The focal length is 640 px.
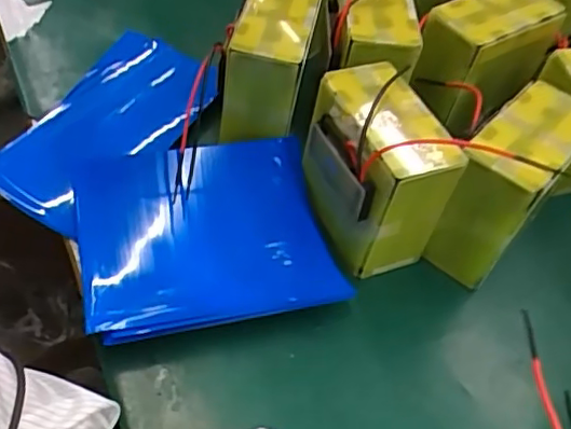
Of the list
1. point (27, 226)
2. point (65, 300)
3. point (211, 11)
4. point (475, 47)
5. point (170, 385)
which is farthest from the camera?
point (65, 300)

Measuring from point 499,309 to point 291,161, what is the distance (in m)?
0.250

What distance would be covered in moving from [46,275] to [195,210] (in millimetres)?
641

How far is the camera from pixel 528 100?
610 millimetres

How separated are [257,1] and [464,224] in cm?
30.0

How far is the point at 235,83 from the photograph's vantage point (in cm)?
62.0

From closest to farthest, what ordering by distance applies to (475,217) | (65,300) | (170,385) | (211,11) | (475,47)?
(170,385)
(475,217)
(475,47)
(211,11)
(65,300)

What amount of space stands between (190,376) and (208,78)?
308mm

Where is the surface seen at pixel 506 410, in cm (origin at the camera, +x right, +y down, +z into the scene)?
(19.1, 17.1, 57.0)

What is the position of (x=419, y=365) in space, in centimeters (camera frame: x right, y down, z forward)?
(12.1, 13.8, 59.0)

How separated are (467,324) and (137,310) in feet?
1.016

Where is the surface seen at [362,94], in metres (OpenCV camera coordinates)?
(0.071, -0.113, 0.609)

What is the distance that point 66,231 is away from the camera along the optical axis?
0.615m

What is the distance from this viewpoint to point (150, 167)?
620 millimetres

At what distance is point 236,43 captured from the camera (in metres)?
0.622

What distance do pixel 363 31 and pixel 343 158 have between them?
148 millimetres

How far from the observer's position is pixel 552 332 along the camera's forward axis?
2.071 ft

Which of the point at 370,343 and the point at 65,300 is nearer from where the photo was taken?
the point at 370,343

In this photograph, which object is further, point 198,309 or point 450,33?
point 450,33

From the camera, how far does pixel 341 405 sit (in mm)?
551

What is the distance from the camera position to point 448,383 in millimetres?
582

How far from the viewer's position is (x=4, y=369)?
0.405 m

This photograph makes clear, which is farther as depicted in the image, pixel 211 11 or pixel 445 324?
pixel 211 11
